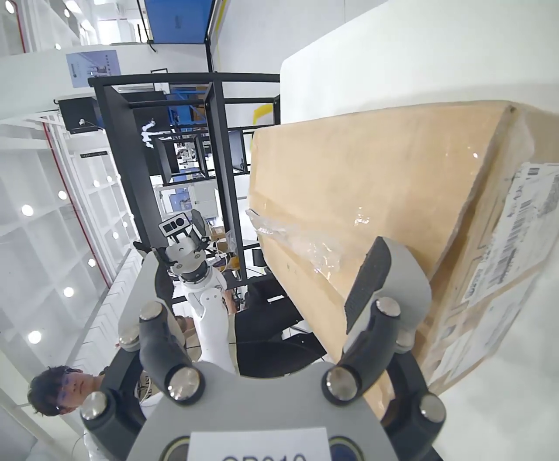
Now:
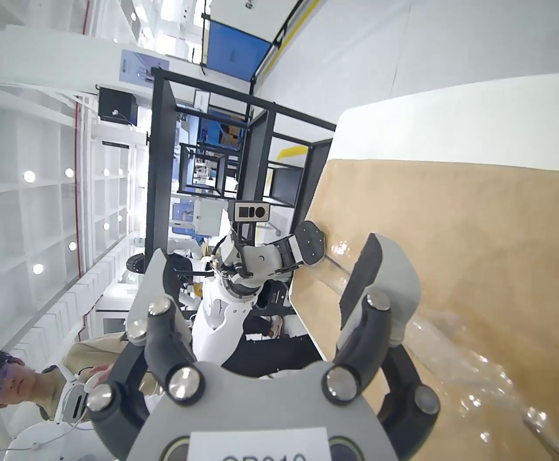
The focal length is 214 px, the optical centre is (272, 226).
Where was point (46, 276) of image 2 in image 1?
[78, 296]
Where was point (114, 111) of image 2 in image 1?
[81, 121]
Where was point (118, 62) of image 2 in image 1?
[66, 69]
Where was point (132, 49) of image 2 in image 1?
[76, 50]
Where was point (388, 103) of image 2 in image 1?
[317, 45]
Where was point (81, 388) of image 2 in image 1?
hidden
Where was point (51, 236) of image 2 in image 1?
[69, 258]
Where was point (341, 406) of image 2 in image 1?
on the gripper
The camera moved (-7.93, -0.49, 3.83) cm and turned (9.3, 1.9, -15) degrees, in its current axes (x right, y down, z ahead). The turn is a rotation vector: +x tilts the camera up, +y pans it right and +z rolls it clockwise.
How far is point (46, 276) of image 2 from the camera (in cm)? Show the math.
Match in image 1: (78, 296)
Lens distortion: too large to triangulate
Depth ≈ 347.1 cm
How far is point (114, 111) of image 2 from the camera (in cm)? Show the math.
Match in image 1: (81, 121)
Lens distortion: too large to triangulate
Depth ≈ 253.5 cm
